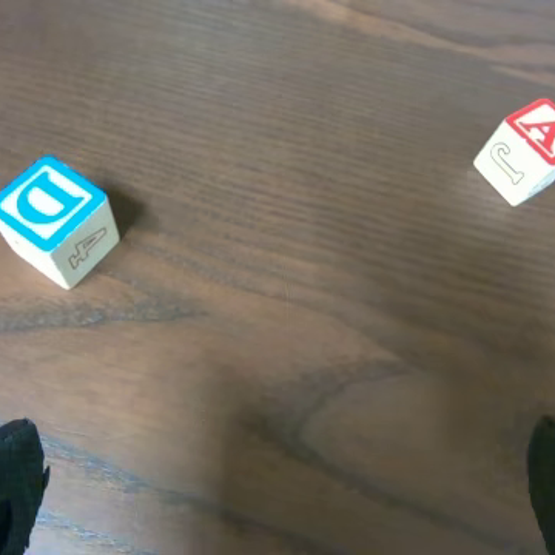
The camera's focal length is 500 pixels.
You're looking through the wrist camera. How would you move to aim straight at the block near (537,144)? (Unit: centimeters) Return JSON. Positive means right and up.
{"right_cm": 10.7, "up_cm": 3.5}
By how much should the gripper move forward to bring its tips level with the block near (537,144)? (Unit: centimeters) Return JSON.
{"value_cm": 14.1}
